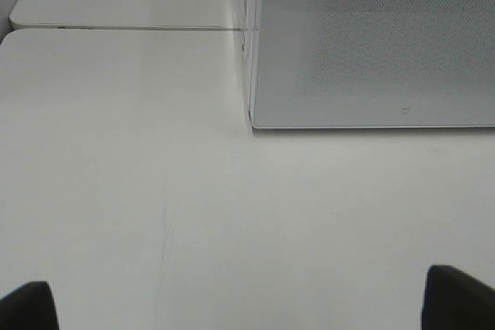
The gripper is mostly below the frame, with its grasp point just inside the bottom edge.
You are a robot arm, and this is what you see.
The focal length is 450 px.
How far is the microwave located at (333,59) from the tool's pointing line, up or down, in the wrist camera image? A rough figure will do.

34 mm up

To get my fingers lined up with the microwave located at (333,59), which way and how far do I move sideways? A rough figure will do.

101 mm to the right

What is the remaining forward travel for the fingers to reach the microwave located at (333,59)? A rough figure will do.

395 mm

